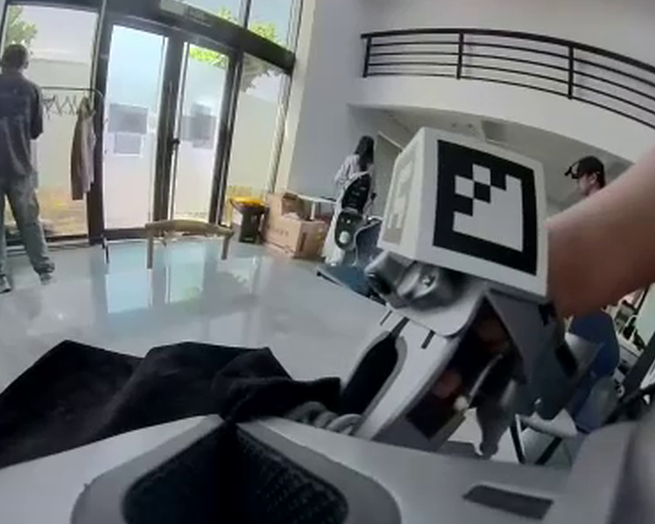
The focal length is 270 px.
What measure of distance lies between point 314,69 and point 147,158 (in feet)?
8.925

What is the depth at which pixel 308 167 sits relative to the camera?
13.466 feet

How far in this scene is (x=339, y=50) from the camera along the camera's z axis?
3.836 m

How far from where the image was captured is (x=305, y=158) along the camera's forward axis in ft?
13.118

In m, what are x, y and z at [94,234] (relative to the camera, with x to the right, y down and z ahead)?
(-2.318, -0.347, 2.025)

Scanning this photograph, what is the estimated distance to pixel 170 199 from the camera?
276.5 centimetres

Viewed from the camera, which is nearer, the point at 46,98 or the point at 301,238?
the point at 46,98

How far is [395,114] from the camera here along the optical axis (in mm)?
5118

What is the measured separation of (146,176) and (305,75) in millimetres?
2647

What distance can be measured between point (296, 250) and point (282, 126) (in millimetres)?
1918

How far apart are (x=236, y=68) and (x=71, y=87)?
2033 mm

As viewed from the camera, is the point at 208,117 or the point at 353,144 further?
the point at 353,144

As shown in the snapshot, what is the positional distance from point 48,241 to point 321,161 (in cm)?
390.2

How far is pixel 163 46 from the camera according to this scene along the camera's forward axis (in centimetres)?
209.4

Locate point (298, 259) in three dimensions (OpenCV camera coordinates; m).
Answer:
(-0.376, -0.037, 3.557)

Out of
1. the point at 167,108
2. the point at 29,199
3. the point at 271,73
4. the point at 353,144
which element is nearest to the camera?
the point at 29,199

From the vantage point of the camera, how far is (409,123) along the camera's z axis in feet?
17.569

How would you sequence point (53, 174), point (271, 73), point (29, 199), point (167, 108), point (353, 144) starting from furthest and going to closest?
1. point (353, 144)
2. point (271, 73)
3. point (167, 108)
4. point (53, 174)
5. point (29, 199)

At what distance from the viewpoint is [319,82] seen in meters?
3.742

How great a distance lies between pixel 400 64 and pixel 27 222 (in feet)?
17.200

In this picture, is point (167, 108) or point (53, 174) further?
point (167, 108)

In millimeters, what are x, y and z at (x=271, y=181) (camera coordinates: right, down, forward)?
(-805, -1257, 4029)

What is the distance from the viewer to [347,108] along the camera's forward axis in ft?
14.377
